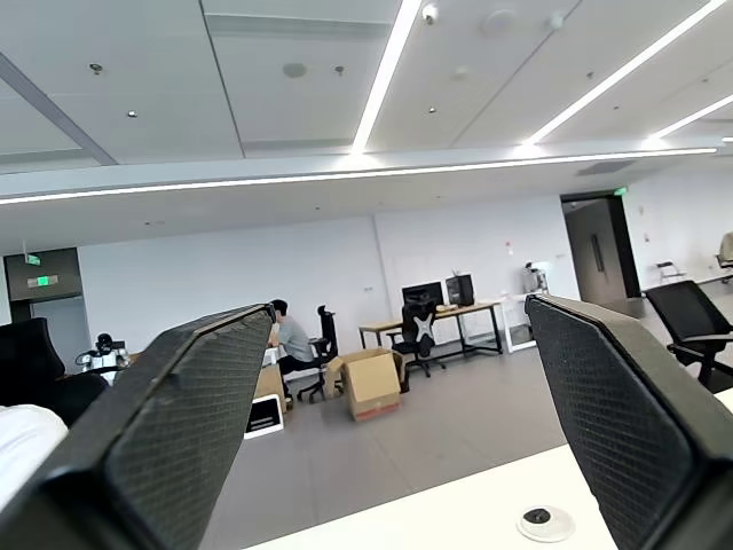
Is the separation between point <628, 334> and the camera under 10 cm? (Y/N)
Y.
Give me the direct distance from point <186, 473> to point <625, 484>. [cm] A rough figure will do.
Around 8 cm.
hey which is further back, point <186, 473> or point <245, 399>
Point <245, 399>.
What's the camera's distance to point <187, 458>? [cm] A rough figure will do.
Around 6 cm.
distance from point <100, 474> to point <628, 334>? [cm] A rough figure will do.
Around 8 cm.
